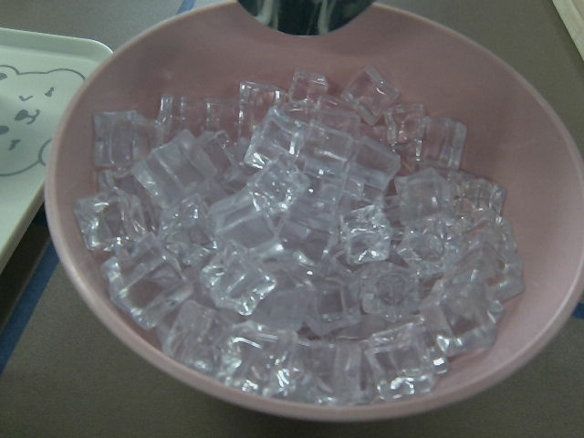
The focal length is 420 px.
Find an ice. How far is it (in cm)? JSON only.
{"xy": [370, 93], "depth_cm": 23.3}
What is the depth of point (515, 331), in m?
0.146
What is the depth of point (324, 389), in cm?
13.0
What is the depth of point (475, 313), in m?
0.168
